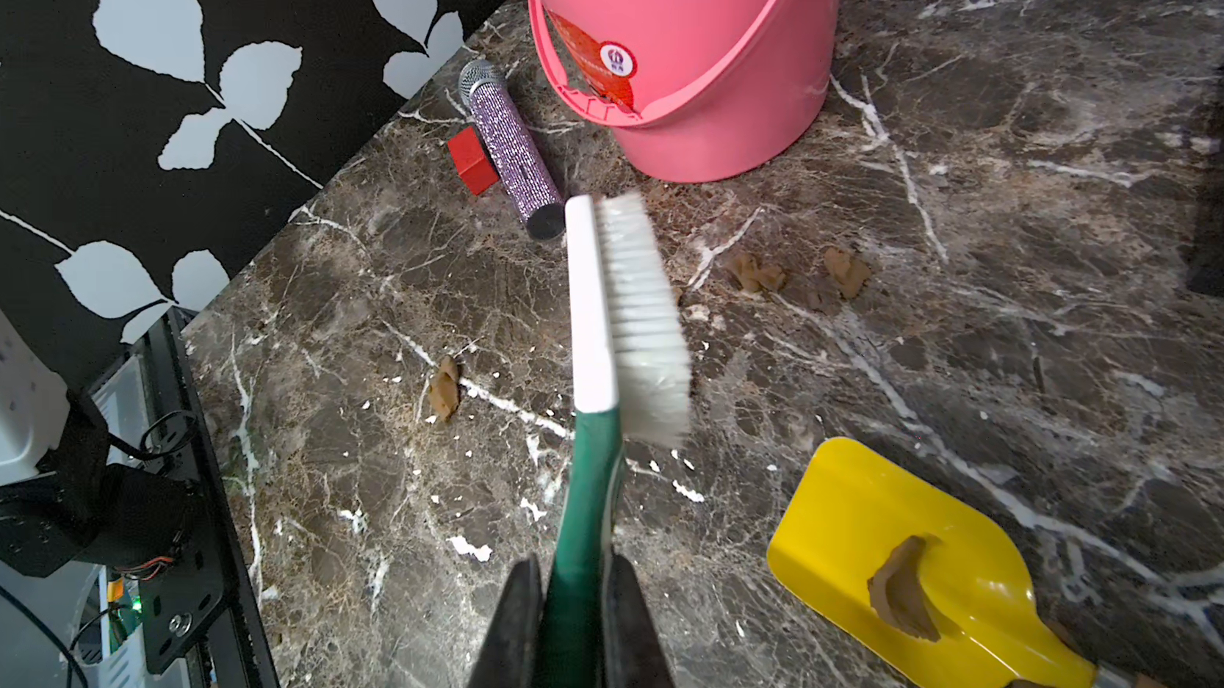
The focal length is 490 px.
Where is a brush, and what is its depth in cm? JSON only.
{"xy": [631, 355], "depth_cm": 11.7}
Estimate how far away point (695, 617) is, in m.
0.235
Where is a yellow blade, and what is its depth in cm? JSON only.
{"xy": [861, 504], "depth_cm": 21.9}
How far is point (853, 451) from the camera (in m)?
0.224
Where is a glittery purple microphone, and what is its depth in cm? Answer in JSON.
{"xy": [508, 144], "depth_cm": 42.1}
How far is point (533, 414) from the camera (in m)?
0.326
